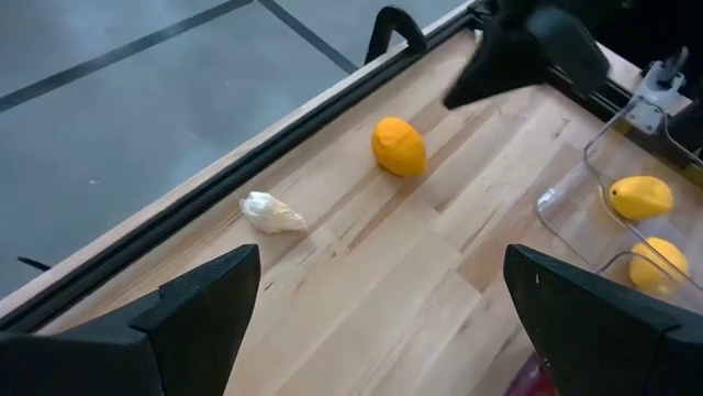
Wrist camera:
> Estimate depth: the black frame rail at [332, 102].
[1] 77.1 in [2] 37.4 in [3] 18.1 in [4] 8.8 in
[3] 18.1 in
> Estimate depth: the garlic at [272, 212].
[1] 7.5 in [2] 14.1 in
[2] 14.1 in
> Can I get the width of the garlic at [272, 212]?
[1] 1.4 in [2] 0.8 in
[1] 1.4 in
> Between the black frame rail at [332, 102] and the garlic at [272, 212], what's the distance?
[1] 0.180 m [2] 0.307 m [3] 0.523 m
[1] 0.180 m
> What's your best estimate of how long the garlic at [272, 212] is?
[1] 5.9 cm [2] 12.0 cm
[1] 5.9 cm
